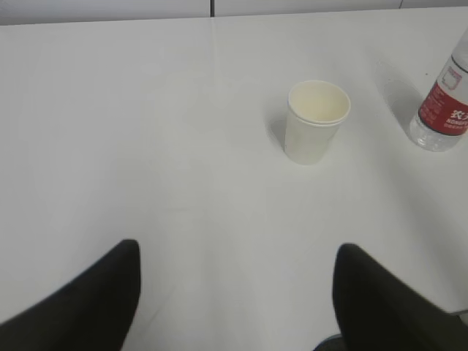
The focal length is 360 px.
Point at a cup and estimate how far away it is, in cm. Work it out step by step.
Position in the image: (319, 105)
Endpoints: (314, 162), (321, 81)
Size in pixels = √((321 − 314)² + (162 − 81)²) = 81 px
Actual size ≈ 9.7 cm
Depth = focal length × actual size / size in pixels = 360 × 9.7 / 81 = 43.1 cm
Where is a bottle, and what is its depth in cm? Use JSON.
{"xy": [439, 123], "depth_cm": 43.8}
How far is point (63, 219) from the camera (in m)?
0.385
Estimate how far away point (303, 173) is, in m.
0.442
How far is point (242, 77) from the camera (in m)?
0.563
